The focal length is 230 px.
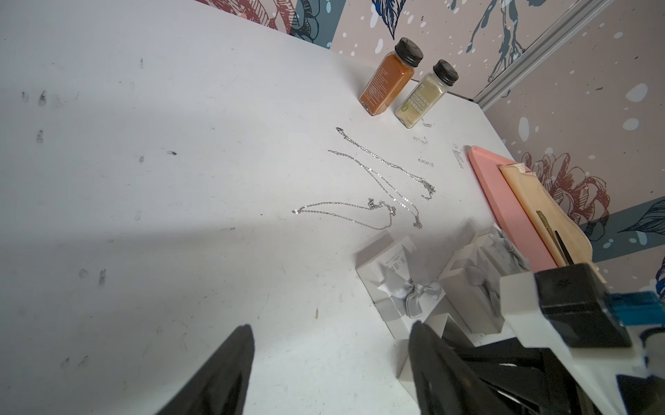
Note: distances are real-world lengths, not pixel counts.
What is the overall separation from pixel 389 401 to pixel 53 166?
0.321 metres

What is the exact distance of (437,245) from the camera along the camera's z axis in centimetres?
33.1

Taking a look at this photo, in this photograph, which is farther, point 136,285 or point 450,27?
point 450,27

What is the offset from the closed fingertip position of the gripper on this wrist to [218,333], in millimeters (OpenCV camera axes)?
(-84, 40, 77)

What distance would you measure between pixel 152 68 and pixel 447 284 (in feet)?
1.336

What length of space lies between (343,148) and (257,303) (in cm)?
22.1

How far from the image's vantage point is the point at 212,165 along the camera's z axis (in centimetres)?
23.1

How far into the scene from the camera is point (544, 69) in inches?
25.08

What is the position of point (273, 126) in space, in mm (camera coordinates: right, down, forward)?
(-72, -90, 292)

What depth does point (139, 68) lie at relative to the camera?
24.3 centimetres

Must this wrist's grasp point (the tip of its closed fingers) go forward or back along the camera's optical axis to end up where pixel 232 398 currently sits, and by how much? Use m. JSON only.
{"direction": "back", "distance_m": 0.017}

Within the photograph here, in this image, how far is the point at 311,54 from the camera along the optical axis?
16.22 inches

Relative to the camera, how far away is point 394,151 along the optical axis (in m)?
0.392

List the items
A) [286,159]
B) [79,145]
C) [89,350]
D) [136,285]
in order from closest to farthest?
[89,350], [136,285], [79,145], [286,159]

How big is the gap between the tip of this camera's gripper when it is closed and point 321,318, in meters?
0.126

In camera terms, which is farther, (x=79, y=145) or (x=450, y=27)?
(x=450, y=27)

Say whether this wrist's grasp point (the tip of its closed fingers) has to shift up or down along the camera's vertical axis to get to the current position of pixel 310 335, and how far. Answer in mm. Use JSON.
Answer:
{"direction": "down", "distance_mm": 57}

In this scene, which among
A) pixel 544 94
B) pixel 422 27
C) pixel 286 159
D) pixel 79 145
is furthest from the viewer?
pixel 544 94

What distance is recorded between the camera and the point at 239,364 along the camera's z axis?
0.267 feet

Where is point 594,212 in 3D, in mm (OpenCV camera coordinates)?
(644, 22, 569)

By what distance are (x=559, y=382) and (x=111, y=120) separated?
394 millimetres

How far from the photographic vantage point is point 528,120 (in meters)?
0.671

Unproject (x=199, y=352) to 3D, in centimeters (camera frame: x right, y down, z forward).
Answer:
(-9.2, 9.8, 16.3)

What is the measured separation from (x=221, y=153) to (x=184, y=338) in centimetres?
15.8

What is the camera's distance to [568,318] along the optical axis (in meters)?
0.121

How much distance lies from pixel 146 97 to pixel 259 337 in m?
0.240
